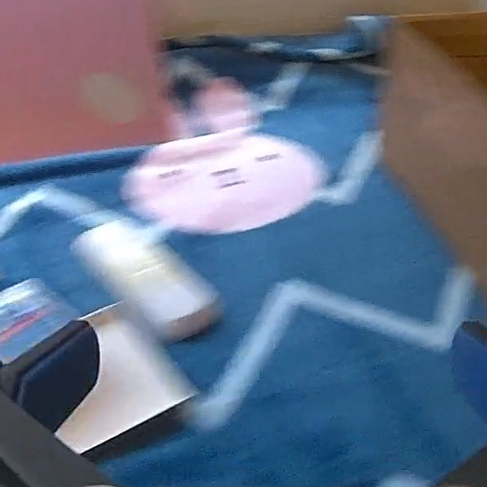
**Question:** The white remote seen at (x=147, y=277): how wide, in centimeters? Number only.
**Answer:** 4.6

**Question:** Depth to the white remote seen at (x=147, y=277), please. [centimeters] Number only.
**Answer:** 37.2

